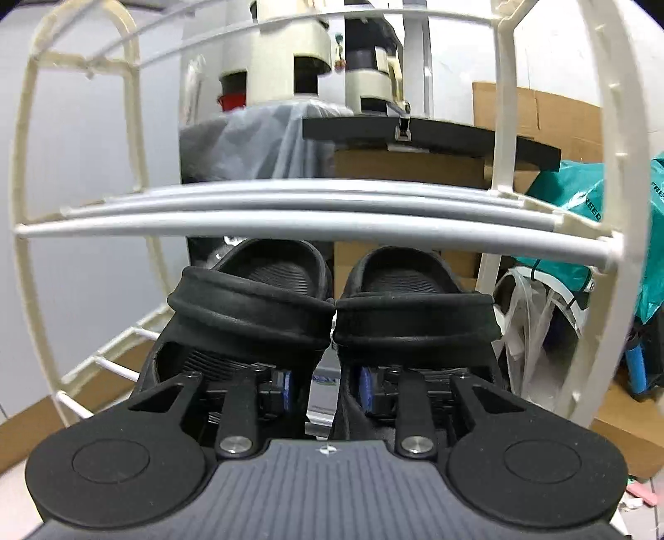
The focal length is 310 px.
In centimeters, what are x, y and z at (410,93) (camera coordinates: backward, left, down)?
(-240.0, -75.5, -174.0)

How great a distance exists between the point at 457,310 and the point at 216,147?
69.1 cm

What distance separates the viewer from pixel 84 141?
336mm

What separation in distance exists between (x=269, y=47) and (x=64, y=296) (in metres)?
0.685

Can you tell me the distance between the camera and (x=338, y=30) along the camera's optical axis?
80.4cm

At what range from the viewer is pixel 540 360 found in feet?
1.121

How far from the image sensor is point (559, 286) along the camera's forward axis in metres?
0.290

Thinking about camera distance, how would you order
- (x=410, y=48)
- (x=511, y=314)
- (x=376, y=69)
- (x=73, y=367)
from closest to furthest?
1. (x=511, y=314)
2. (x=73, y=367)
3. (x=376, y=69)
4. (x=410, y=48)

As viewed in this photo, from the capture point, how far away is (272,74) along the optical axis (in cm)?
59.5

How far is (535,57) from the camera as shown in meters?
0.564

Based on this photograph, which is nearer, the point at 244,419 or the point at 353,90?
the point at 244,419

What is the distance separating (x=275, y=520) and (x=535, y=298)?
371 millimetres

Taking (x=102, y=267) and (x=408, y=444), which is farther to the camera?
(x=102, y=267)

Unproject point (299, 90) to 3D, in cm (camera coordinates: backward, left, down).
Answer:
(-69.6, 7.8, -50.0)

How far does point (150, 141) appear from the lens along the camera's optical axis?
44.7 cm

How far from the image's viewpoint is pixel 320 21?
57.7 cm

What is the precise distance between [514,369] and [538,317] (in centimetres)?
7.2

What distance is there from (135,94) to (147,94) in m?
0.196

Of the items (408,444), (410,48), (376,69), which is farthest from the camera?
(410,48)

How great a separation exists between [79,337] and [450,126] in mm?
697

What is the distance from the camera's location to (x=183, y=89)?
730 mm

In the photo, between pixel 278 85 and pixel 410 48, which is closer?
pixel 278 85

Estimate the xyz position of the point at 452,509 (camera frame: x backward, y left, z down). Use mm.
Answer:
(-38, -20, 38)
